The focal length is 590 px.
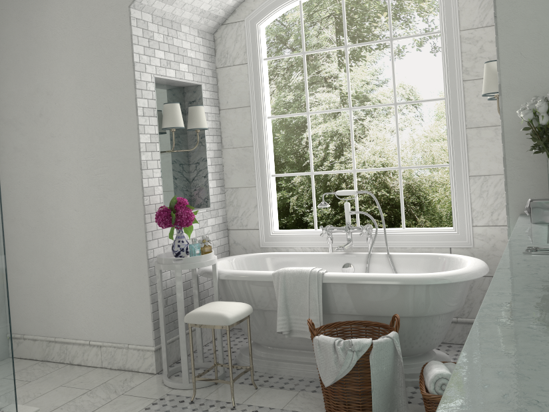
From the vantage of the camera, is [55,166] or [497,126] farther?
[55,166]

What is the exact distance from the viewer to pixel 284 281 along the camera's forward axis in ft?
13.2

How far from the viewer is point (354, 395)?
340 cm

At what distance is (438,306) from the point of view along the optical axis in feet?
12.5

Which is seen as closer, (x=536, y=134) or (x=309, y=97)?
(x=536, y=134)

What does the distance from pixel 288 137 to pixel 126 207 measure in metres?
6.49

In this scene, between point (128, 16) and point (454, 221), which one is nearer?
point (128, 16)

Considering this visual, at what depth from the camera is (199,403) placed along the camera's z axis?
12.7ft

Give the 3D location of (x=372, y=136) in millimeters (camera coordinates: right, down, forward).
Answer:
(1673, -1190, 10011)

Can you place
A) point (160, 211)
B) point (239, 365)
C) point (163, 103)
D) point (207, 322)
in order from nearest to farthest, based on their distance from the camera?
point (207, 322), point (160, 211), point (239, 365), point (163, 103)

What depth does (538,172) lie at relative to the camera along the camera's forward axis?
3.24 m

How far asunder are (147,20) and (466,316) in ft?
11.0

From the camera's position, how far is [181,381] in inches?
170

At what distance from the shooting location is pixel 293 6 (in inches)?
201

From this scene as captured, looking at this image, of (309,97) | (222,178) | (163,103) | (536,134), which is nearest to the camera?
(536,134)

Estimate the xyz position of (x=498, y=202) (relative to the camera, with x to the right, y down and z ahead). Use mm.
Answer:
(1686, -27, 4478)

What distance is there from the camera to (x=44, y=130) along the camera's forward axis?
4.73 metres

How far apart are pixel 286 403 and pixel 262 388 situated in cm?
32

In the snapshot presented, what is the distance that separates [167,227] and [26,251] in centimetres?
150

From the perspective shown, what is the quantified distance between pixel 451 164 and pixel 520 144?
133 centimetres

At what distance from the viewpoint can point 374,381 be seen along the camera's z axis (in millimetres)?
3309

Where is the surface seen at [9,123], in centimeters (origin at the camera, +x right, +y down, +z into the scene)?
(-223, -69, 489)

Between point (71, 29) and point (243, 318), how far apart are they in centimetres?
260
